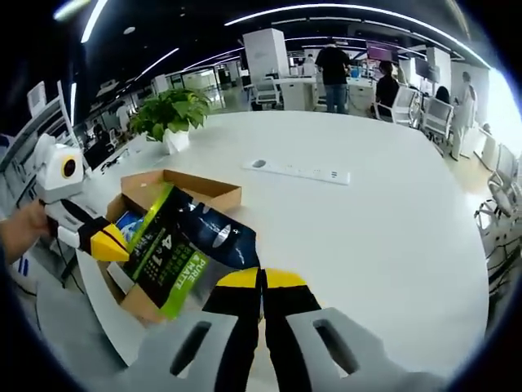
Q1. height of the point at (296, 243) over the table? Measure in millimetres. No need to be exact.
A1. 0mm

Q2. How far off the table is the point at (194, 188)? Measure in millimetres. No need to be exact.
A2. 22mm

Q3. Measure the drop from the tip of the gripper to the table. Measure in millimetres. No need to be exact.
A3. 129mm

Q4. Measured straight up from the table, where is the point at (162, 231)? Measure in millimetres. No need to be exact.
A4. 146mm

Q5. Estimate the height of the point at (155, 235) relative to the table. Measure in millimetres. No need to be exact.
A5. 145mm

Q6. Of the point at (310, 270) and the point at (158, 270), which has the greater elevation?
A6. the point at (158, 270)

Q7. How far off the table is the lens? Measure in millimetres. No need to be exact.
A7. 254mm

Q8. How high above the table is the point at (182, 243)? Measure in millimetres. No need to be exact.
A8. 138mm

